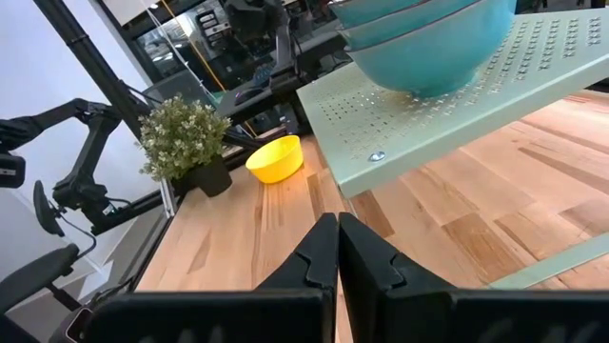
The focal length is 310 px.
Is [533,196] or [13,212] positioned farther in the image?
[13,212]

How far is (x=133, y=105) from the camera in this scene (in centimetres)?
69.2

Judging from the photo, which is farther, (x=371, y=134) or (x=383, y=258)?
(x=371, y=134)

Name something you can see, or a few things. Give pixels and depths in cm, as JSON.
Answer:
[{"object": "stand", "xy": [457, 95], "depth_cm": 20.9}]

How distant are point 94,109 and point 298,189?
676 mm

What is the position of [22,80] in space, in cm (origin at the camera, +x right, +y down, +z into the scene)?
(-195.3, -62.1, 206.7)

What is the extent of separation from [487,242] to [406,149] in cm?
17.1

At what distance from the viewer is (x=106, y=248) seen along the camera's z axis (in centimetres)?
250.0

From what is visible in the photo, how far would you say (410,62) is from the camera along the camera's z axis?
7.43 inches

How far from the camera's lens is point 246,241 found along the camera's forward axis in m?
0.472

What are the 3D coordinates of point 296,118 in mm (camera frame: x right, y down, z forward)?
(-35, -141, 816)

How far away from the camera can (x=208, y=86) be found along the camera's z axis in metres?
3.524

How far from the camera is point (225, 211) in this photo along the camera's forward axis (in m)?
0.598

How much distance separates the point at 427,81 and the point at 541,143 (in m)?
0.261

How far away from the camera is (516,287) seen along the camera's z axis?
0.238m

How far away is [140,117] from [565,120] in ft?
2.394

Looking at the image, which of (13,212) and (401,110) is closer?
(401,110)

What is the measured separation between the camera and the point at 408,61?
189mm
